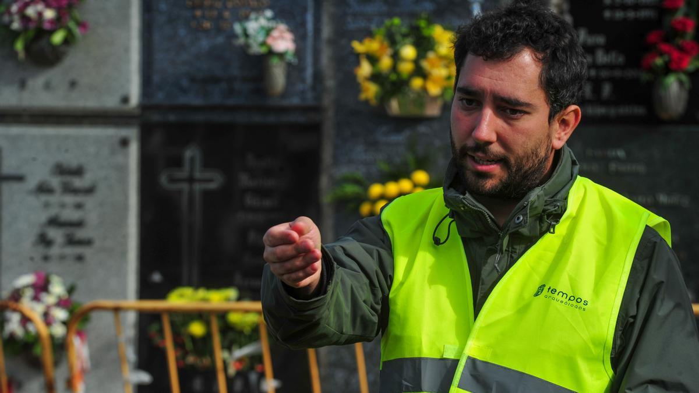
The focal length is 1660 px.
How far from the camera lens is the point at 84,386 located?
494 inches

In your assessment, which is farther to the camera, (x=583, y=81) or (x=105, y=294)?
(x=105, y=294)

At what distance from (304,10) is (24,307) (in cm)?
442

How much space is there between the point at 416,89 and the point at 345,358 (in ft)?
6.92

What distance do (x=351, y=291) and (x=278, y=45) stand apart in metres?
8.30

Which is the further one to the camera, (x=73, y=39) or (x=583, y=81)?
(x=73, y=39)

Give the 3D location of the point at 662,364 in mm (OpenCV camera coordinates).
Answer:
(584, 314, 3086)

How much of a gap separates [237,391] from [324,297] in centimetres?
884

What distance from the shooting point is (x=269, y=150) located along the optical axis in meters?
12.4

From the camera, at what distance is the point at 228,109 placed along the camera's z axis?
491 inches

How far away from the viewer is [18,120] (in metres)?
12.7

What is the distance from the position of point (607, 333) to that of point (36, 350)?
912cm

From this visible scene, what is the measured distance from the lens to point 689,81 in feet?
37.9

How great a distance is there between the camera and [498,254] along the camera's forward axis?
3.50 m

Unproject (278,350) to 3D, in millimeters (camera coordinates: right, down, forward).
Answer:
(-522, 1130, 12117)

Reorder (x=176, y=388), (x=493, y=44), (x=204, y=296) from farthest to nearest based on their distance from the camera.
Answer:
(x=204, y=296) > (x=176, y=388) > (x=493, y=44)

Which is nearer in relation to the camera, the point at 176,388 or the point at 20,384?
the point at 176,388

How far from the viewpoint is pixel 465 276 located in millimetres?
3523

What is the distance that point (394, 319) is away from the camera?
354 cm

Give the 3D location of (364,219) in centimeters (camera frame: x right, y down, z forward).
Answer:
(4, 6, 395)

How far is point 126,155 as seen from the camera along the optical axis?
1266cm

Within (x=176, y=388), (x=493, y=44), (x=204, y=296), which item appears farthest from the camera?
(x=204, y=296)

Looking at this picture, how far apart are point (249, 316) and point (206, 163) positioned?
1607mm
